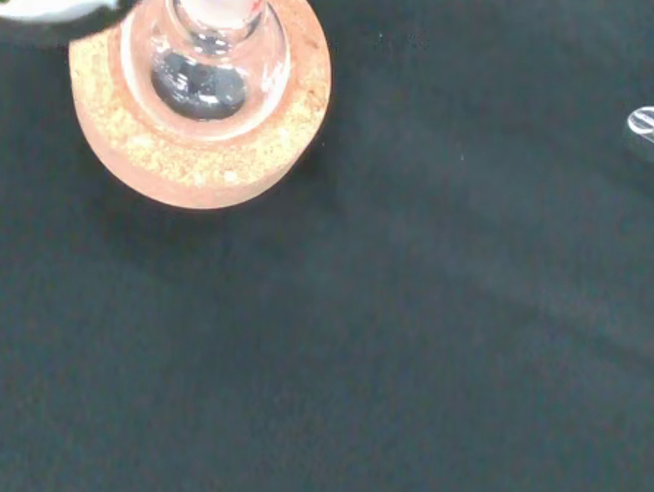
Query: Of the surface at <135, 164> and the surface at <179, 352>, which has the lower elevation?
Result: the surface at <179, 352>
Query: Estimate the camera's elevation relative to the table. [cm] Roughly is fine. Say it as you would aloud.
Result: twenty-nine centimetres
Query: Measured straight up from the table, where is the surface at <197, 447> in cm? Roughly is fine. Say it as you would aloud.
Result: zero centimetres
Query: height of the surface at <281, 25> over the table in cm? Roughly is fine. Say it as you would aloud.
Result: four centimetres
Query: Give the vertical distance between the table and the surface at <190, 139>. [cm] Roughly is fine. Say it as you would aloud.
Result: three centimetres
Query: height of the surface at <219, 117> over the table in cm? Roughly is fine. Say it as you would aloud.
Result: three centimetres
